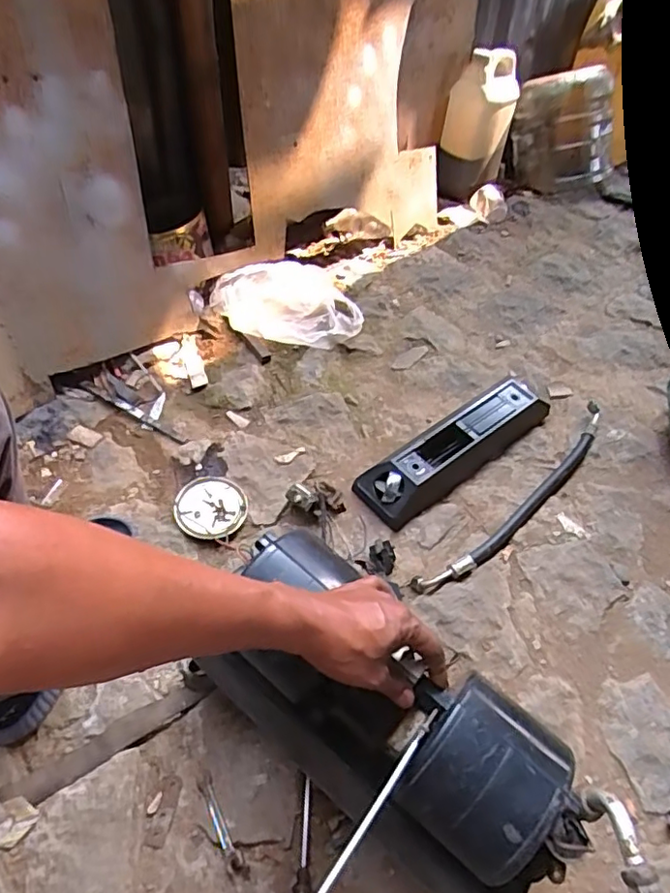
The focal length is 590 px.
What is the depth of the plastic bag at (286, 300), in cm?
113.5
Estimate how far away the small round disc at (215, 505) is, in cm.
89.5
